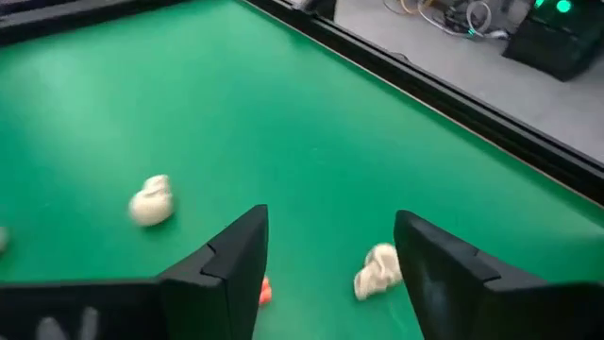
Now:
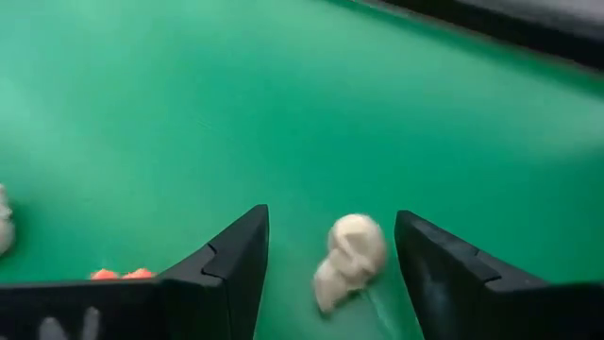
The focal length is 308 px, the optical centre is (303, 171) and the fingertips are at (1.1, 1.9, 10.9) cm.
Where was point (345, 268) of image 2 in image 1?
[377, 273]
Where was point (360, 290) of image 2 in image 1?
[383, 291]
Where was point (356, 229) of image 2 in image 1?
[386, 251]
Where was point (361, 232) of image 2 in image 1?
[389, 255]
